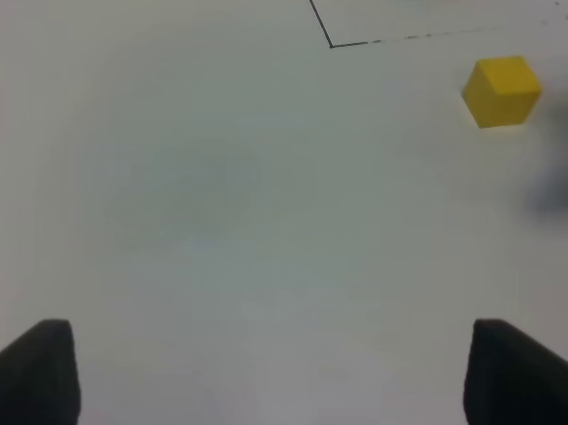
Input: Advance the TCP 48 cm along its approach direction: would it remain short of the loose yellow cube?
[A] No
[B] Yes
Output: A
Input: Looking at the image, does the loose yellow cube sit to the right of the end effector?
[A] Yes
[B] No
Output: A
